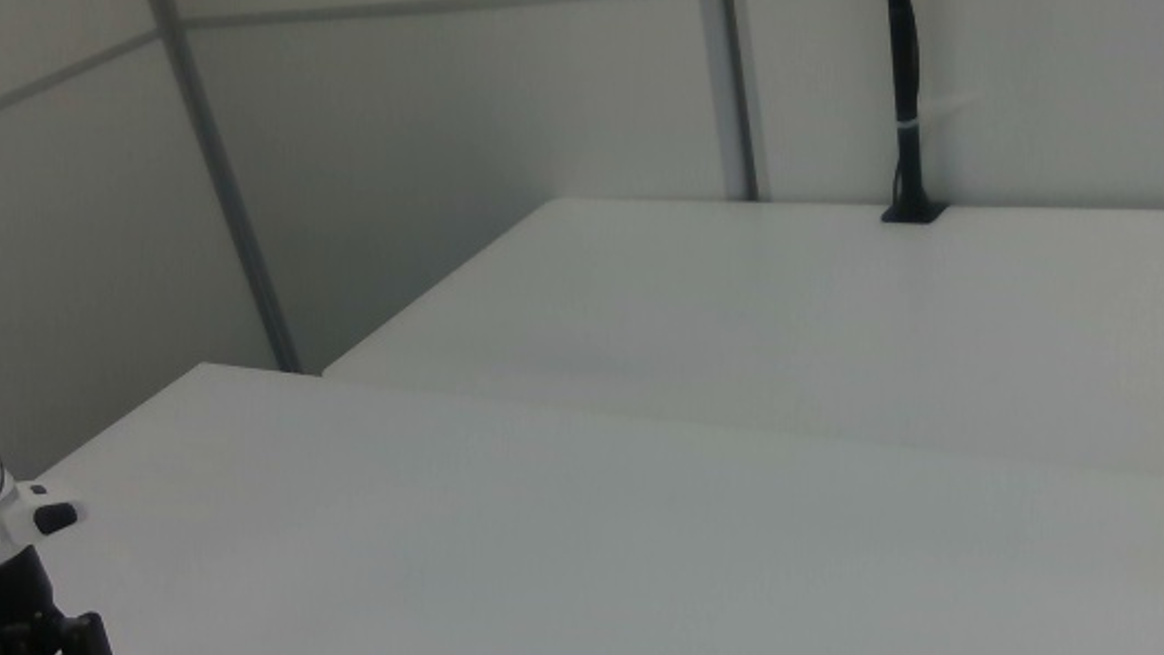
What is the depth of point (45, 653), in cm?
113.0
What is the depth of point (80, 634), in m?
1.115
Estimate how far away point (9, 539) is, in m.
1.075
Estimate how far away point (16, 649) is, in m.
1.136
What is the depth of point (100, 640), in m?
1.141
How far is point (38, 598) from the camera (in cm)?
111.3
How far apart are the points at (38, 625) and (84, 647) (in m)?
0.042
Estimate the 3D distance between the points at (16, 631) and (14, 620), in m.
0.032
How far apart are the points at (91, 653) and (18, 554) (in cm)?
10.1
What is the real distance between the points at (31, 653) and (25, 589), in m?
0.062
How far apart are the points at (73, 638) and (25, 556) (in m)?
0.078
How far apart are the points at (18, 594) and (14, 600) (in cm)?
0.6
